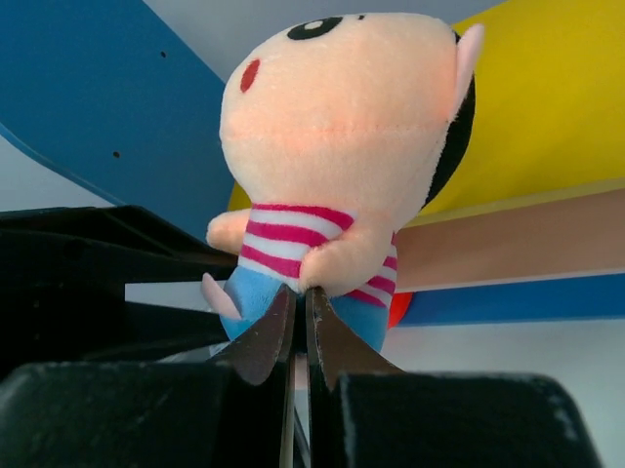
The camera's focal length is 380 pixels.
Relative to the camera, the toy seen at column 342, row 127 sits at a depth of 0.13 meters.
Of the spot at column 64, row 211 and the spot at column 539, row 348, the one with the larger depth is the spot at column 539, row 348.
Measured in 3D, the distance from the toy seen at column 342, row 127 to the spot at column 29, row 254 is 0.12 meters.
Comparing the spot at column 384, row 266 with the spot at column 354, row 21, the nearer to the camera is the spot at column 354, row 21.
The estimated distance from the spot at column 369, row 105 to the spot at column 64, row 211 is 0.14 meters.
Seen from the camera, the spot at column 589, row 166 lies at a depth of 0.22 meters.
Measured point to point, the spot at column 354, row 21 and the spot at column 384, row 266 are 0.09 meters apart.
